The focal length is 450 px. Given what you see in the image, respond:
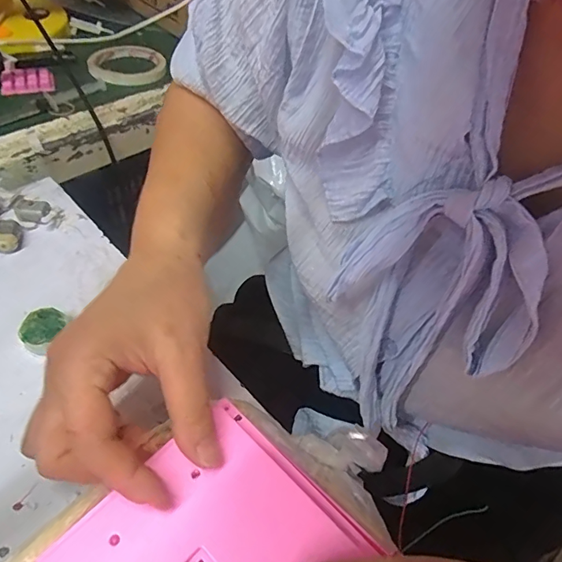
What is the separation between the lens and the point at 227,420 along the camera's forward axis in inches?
9.78

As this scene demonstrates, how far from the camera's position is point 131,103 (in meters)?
0.534

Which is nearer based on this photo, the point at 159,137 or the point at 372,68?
the point at 372,68

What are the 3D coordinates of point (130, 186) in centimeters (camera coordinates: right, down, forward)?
(-18.1, -11.2, 54.2)

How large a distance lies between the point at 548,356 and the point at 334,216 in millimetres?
128

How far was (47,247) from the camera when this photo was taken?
39.5 cm

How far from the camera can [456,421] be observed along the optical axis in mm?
274

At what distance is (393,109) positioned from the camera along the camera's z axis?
21.8cm

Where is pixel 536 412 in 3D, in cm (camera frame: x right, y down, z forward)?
(13.2, 6.8, 23.2)

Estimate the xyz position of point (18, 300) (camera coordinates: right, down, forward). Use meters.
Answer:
(-0.209, 0.016, 0.356)

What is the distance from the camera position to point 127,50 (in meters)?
0.636

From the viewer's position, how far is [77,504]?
0.748ft

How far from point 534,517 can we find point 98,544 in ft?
1.126

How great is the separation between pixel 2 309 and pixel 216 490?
242mm

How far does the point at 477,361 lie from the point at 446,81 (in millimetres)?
131

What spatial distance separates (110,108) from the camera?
522mm

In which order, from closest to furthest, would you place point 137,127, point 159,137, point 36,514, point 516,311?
1. point 516,311
2. point 36,514
3. point 159,137
4. point 137,127

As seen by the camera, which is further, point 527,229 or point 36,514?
point 36,514

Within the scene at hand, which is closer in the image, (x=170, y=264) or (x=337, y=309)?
(x=170, y=264)

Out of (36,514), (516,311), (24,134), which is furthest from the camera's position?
(24,134)

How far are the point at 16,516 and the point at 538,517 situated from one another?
0.385 meters

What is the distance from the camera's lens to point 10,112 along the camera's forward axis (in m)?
0.514

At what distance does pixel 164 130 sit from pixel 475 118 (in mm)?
244
